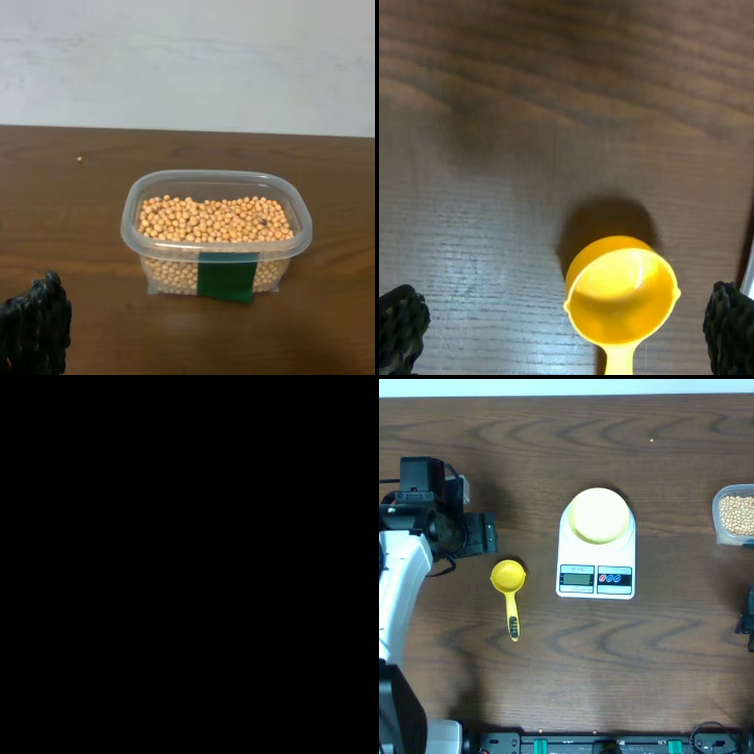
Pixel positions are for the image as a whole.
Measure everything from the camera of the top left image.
Operator: For the beans @ 216,218, what's the left/right correction for the gripper?
Robot: Left 0.012 m.
Operator: Determine whether the green label @ 226,283 is within 0.4 m of the end-effector fingertips.
A) Yes B) No
Robot: A
